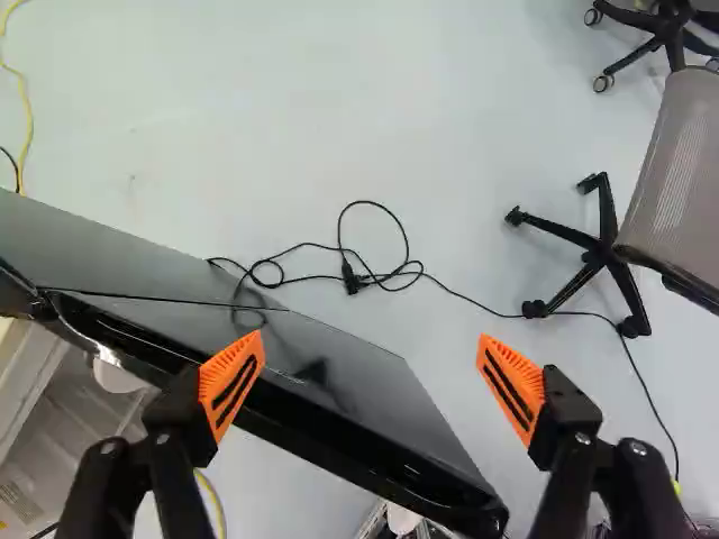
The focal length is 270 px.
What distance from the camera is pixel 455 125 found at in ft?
3.83

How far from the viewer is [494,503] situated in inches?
8.76

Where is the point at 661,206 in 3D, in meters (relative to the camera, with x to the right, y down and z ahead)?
(0.582, -0.150, 0.520)

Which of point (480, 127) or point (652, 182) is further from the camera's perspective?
point (480, 127)

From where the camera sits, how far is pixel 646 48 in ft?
3.70

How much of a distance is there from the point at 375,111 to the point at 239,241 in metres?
0.81

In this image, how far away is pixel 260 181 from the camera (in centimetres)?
113.9

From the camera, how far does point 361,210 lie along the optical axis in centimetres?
111.6

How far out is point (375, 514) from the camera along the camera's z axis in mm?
873

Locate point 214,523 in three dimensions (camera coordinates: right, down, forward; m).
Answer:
(-0.536, 0.836, 0.901)

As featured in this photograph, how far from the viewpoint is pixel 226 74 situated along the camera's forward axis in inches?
48.02

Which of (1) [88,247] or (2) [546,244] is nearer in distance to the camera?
(1) [88,247]

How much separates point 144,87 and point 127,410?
1.43m

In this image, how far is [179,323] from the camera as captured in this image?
31.5 cm

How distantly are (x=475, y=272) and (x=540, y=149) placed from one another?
2.039 feet

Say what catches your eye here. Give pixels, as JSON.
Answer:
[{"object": "black cable", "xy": [351, 277]}]

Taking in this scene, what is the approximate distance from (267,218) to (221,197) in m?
0.22

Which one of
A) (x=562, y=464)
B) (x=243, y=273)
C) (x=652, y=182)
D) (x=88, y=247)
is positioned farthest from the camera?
(x=243, y=273)
